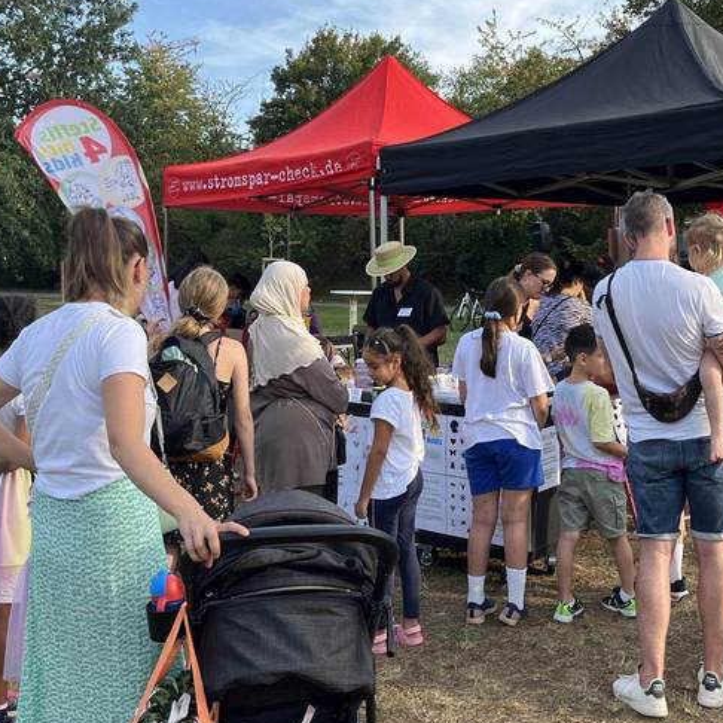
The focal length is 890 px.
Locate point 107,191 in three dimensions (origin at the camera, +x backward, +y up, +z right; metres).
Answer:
(-6.52, 1.23, -1.83)

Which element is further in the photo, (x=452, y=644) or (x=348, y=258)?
(x=348, y=258)

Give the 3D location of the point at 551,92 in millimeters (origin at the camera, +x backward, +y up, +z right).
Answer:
(-5579, 1715, 1211)

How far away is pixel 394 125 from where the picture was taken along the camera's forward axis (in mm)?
7632

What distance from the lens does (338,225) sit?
120 feet

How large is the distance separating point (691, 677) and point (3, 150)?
28204 millimetres

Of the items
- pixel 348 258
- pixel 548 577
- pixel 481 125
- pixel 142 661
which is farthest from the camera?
pixel 348 258

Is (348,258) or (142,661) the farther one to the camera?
(348,258)

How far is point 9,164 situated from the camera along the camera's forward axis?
27530 mm

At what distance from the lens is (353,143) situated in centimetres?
707

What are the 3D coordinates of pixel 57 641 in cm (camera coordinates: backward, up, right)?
(-204, -62, -67)

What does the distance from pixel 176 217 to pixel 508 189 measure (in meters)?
34.0

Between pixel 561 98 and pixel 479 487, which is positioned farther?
pixel 561 98

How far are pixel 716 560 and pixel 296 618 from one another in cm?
189

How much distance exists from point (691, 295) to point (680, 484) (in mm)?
698

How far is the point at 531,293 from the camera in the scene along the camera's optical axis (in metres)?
5.30

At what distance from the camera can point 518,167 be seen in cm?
507

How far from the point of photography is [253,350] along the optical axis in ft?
12.9

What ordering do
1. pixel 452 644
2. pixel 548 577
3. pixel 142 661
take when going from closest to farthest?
pixel 142 661, pixel 452 644, pixel 548 577

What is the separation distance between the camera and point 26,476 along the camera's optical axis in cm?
311

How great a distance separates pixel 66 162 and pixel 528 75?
23454 millimetres

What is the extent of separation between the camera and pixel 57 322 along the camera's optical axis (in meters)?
2.01

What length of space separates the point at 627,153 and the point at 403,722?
2.99 metres
